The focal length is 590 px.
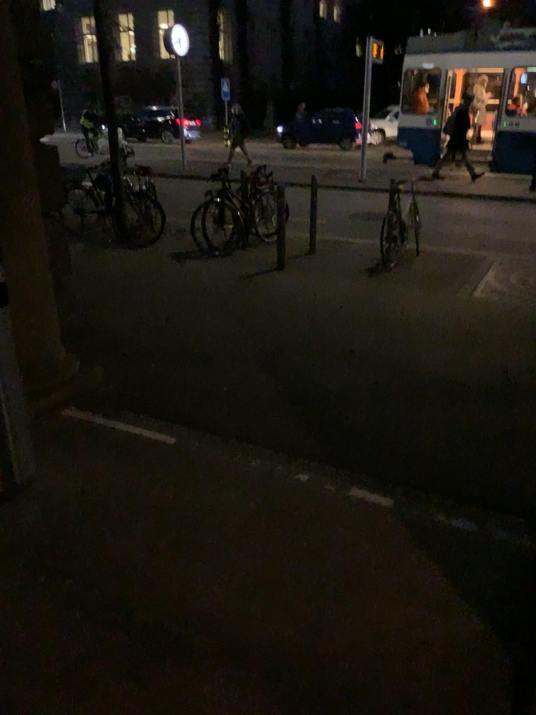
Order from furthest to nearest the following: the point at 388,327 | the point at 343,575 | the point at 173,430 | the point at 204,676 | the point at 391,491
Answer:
the point at 388,327, the point at 173,430, the point at 391,491, the point at 343,575, the point at 204,676

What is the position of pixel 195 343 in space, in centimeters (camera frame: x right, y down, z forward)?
(-54, -5, 448)

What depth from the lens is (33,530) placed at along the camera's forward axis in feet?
7.27

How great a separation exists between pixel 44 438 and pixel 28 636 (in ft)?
3.95

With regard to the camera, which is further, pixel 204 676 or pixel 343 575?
pixel 343 575

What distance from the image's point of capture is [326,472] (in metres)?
2.68

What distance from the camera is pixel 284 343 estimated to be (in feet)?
14.8

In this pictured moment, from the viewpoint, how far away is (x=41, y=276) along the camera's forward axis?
300 centimetres

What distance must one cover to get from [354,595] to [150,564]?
27.7 inches

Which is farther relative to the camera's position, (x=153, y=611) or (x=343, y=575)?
(x=343, y=575)

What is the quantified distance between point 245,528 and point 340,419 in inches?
50.3

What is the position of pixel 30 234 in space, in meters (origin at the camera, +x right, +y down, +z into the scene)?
(-1.18, -0.57, 2.95)

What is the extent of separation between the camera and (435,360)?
4250 millimetres

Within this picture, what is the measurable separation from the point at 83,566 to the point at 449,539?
132 centimetres

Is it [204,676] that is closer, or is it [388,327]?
[204,676]

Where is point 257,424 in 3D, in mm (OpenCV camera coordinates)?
(-57, 421, 3326)

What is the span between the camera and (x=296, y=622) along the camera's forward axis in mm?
1826

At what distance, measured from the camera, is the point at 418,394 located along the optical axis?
372cm

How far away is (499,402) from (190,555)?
2.33 meters

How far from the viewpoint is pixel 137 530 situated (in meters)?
2.22

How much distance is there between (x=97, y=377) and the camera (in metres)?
3.43

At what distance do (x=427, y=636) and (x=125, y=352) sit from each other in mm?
3048

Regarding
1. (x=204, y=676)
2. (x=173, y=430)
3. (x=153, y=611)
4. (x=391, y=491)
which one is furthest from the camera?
(x=173, y=430)
